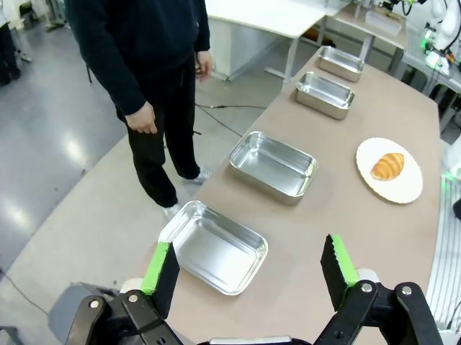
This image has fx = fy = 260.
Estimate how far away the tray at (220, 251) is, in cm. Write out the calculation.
Real span: about 13.0 cm
Opposite edges: (194, 275), (229, 219)
Apparent span = sqrt((229 - 194)^2 + (275 - 219)^2) = 66 px
Depth = focal length * real span / apparent span = 260 * 13.0 / 66 = 51.2 cm
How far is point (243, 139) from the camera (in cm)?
61.5
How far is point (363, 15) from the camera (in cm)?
144.1
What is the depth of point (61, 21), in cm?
333.6
